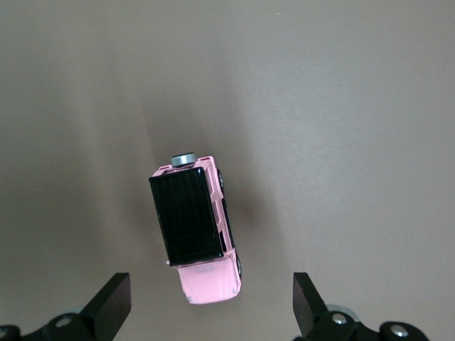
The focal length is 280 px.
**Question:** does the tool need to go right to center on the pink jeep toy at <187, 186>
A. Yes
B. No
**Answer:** B

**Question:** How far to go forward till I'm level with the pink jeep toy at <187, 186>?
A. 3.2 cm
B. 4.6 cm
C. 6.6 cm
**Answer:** B

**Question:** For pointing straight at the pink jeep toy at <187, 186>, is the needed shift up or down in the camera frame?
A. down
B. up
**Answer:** B

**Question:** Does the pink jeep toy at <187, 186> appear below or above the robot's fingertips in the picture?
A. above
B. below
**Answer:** A

